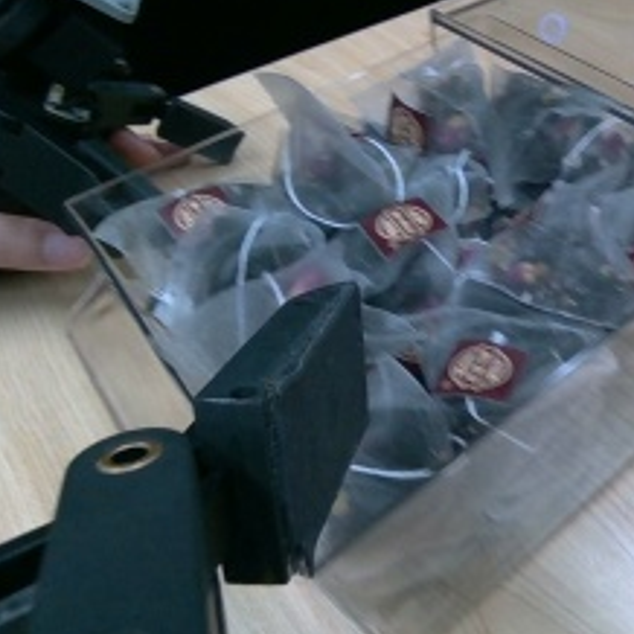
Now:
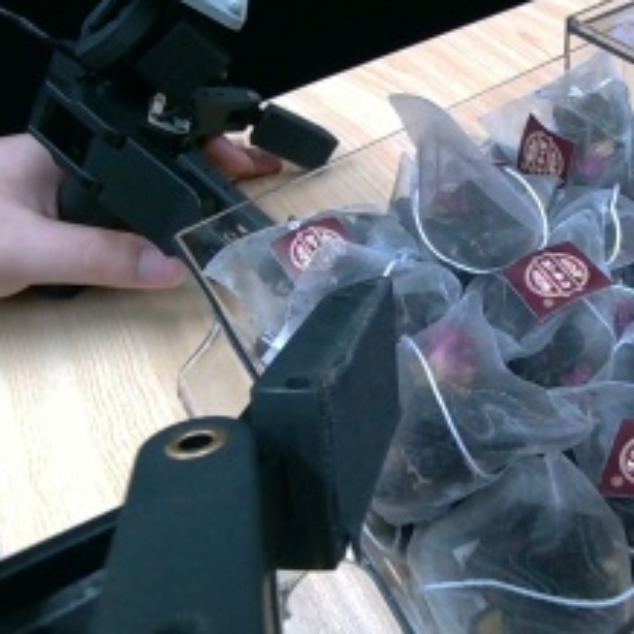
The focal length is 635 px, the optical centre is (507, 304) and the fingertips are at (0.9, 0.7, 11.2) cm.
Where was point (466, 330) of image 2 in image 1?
[325, 270]
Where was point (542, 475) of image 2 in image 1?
[379, 379]
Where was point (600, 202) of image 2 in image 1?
[448, 164]
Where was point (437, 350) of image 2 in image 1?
[295, 285]
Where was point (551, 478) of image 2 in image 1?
[386, 383]
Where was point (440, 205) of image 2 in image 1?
[309, 171]
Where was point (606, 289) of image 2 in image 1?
[443, 233]
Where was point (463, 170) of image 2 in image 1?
[331, 142]
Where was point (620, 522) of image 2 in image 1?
[446, 414]
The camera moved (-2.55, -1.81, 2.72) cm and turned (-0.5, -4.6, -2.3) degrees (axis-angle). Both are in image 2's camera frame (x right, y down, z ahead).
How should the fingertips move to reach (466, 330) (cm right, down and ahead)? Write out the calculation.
In image 1: (325, 270)
Lens distortion: small
With the camera's turn undone = (325, 270) rotated by (0.5, 4.6, 2.3) degrees = (381, 259)
Disparity in x = 381 − 466 = -85 px
Pixels from centre = 381 − 507 = -126 px
Depth = (focal length × move right − pixels from centre × move ahead) ÷ disparity = (635 × (-2.55) − (-126) × 2.72) ÷ (-85) = (-1619.25 − (-342.72)) ÷ (-85) = -1276.53 ÷ (-85) = 15.0 cm
Right of the camera = (x − centre x) × depth ÷ focal length = (466 − 507) × 15.0 ÷ 635 = -1.0 cm
Down from the camera = (y − centre y) × depth ÷ focal length = (330 − 304) × 15.0 ÷ 635 = 0.6 cm
Offset = (right, down, depth) − fingertips = (-1.0, 0.6, 15.0) − (0.9, 0.7, 11.2) = (-1.9, -0.1, 3.8) cm
Between the fingers? no
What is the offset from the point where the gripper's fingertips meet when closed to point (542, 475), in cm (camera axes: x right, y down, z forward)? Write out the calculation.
In image 1: (379, 379)
Lens distortion: small
With the camera's turn undone = (379, 379) rotated by (0.5, 4.6, 2.3) degrees = (429, 368)
Disparity in x = 429 − 542 = -113 px
Pixels from centre = 429 − 507 = -78 px
Depth = (focal length × move right − pixels from centre × move ahead) ÷ disparity = (635 × (-2.55) − (-78) × 2.72) ÷ (-113) = (-1619.25 − (-212.16)) ÷ (-113) = -1407.09 ÷ (-113) = 12.5 cm
Right of the camera = (x − centre x) × depth ÷ focal length = (542 − 507) × 12.5 ÷ 635 = 0.7 cm
Down from the camera = (y − centre y) × depth ÷ focal length = (475 − 304) × 12.5 ÷ 635 = 3.4 cm
Offset = (right, down, depth) − fingertips = (0.7, 3.4, 12.5) − (0.9, 0.7, 11.2) = (-0.2, 2.7, 1.3) cm
Between the fingers? no
